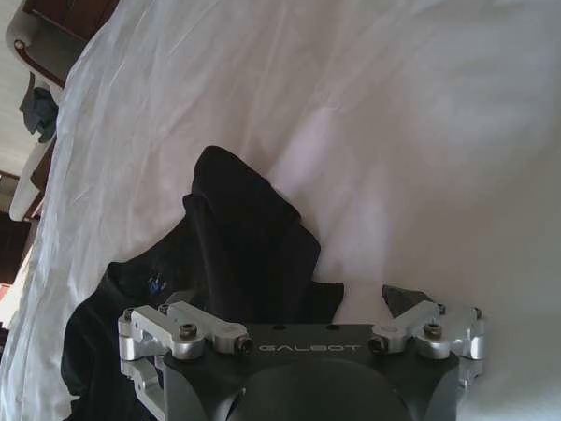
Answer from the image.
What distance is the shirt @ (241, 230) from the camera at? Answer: It's 27 cm away.
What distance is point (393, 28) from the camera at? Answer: It's 25 cm away.
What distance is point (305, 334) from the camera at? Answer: It's 13 cm away.
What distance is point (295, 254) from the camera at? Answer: It's 25 cm away.
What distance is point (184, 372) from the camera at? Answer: It's 11 cm away.
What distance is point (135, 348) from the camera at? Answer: It's 15 cm away.
